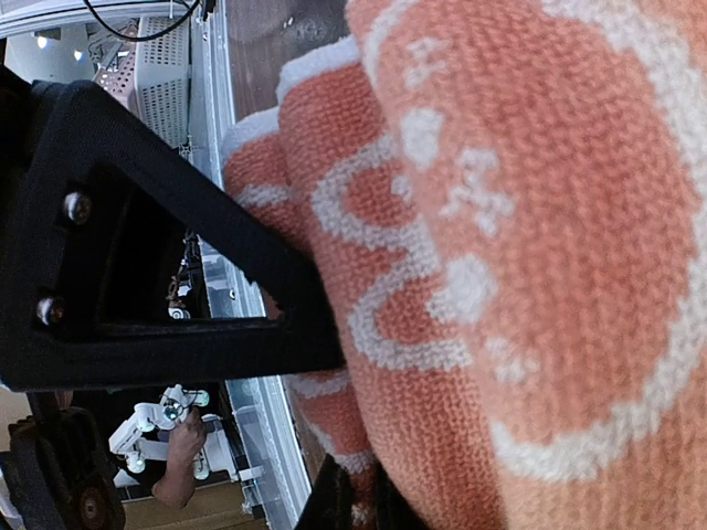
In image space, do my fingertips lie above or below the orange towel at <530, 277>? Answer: Below.
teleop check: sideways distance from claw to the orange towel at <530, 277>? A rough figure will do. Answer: Right 2 cm.
